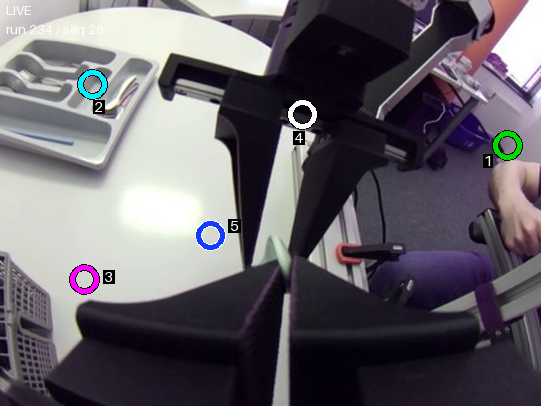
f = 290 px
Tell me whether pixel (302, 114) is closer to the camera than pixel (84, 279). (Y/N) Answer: Y
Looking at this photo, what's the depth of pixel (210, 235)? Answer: about 396 millimetres
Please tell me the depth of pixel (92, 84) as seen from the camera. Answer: about 454 millimetres
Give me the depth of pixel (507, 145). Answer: about 2666 millimetres
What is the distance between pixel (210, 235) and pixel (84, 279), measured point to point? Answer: about 186 millimetres
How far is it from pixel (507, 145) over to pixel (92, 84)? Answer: about 3950 millimetres
